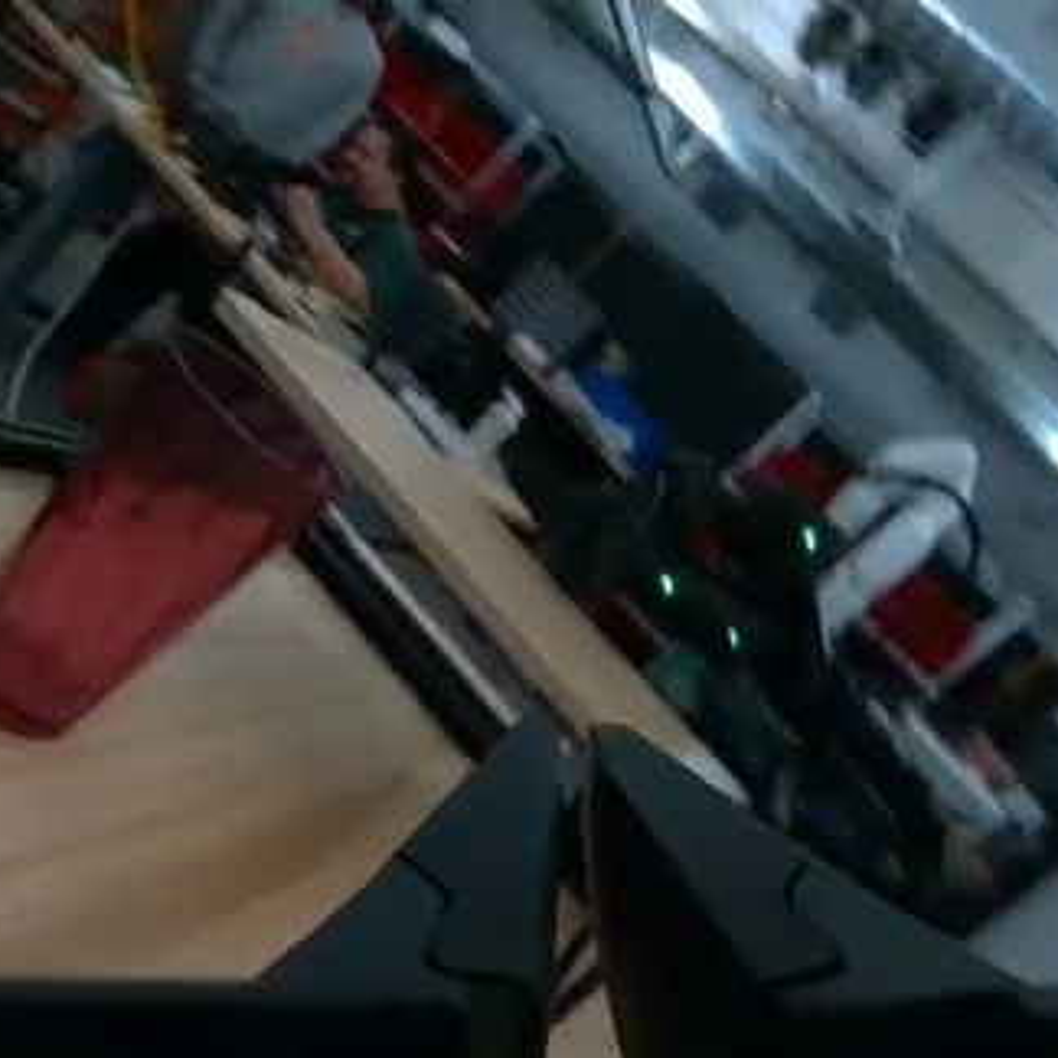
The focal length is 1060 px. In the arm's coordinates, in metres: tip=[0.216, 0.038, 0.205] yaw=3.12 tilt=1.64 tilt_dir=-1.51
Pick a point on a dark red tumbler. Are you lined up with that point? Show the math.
Dark red tumbler: at (132, 537)
Going straight down, the gripper lands: below the image
Offset right in the image ≈ -0.073 m
Offset up in the image ≈ 0.283 m
Image right, in the arm's axes = (cos(yaw), sin(yaw)) = (cos(3.12), sin(3.12)) = (-1.000, 0.022)
Image up, in the arm's axes = (-sin(yaw), cos(yaw)) = (-0.022, -1.000)
Move = offset right × image right + offset up × image up = -0.073 × (-1.000, 0.022) + 0.283 × (-0.022, -1.000) = (0.067, -0.285) m
Target = tip + move = (0.216, 0.038) + (0.067, -0.285) = (0.283, -0.247) m
Distance to move = √(0.067² + (-0.285)²) = 0.293 m
Lined up (within 0.02 m)? 0.293 ≥ 0.02, so no
